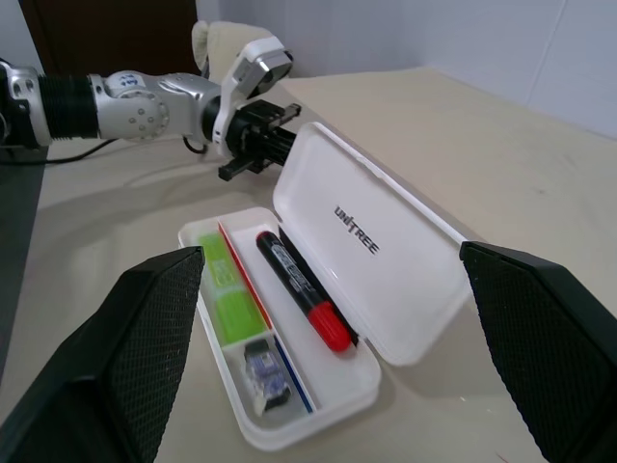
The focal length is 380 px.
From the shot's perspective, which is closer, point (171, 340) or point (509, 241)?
point (171, 340)

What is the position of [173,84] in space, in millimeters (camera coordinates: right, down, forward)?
(-126, -142, 366)

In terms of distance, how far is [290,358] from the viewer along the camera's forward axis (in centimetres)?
25.0

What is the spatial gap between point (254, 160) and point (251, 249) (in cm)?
9.9

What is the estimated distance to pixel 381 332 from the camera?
0.263 metres

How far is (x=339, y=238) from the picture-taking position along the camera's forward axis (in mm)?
303

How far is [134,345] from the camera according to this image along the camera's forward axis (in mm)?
63

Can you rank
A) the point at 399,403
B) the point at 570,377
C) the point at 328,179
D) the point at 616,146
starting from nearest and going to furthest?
the point at 570,377 < the point at 399,403 < the point at 328,179 < the point at 616,146

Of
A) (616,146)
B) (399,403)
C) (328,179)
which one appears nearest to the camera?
(399,403)

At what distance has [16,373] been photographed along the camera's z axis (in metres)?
0.235

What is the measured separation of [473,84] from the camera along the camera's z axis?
80.8cm

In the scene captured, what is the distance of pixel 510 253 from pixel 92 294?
298 millimetres

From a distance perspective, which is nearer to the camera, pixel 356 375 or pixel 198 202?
pixel 356 375

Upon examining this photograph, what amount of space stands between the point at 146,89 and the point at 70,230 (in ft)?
0.486

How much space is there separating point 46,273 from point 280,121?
249mm

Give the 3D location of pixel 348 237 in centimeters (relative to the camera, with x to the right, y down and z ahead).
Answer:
(3.5, 0.5, 29.4)

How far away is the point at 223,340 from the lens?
258 millimetres

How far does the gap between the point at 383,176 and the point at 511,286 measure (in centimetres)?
18.6

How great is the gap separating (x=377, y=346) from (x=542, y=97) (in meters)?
0.669

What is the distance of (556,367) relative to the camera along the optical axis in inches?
2.57

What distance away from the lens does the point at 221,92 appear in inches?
15.10

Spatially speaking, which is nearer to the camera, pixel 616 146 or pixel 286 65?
pixel 286 65

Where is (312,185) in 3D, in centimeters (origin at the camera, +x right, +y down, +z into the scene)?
(0.8, -3.9, 32.5)
